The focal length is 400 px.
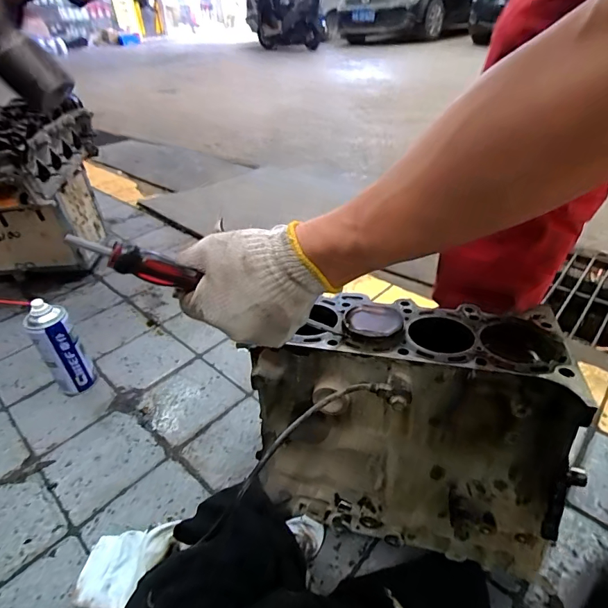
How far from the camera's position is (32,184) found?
828 mm

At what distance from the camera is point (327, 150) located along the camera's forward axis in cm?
208.3

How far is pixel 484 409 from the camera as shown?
403 mm

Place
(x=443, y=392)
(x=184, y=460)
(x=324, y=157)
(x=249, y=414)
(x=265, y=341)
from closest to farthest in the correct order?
(x=265, y=341)
(x=443, y=392)
(x=184, y=460)
(x=249, y=414)
(x=324, y=157)

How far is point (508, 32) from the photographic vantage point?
0.415 m

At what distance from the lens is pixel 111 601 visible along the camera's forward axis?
45.8cm

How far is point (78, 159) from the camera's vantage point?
3.426 feet

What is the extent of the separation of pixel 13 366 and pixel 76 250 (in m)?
0.339

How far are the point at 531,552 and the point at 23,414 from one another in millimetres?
791

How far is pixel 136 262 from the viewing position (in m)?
0.307

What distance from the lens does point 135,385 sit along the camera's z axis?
29.54 inches

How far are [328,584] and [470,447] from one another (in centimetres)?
23.4

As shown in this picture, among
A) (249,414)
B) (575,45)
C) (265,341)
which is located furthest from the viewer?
(249,414)

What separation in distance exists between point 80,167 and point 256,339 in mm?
985

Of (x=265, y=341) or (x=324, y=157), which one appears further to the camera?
(x=324, y=157)

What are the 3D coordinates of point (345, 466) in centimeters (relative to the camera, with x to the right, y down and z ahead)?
(5.0, 19.5, 48.1)

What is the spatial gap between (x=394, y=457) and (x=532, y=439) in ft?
0.484

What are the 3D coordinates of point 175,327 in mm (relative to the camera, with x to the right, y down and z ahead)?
(-283, 51, 880)

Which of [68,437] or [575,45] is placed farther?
[68,437]

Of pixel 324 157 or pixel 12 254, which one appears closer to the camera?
pixel 12 254

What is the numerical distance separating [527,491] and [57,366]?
0.714 meters

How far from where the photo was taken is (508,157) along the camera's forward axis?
0.204 meters

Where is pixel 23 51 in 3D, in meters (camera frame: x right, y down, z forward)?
(-0.168, -0.152, 0.241)
